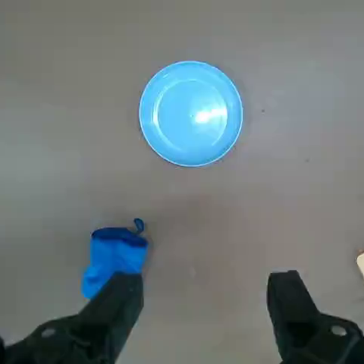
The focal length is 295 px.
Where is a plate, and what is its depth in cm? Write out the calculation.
Pixel: (191, 114)
Endpoints: (190, 61), (190, 166)
Span in the image = 166 - 61 = 105 px
Actual span ~ 19.8 cm
Distance from the camera = focal length * actual span / span in the image = 295 * 19.8 / 105 = 55.6 cm
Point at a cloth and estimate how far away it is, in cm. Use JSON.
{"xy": [113, 254], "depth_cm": 59.0}
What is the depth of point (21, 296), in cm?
64.2
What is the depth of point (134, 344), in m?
0.671
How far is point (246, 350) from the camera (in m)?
0.681
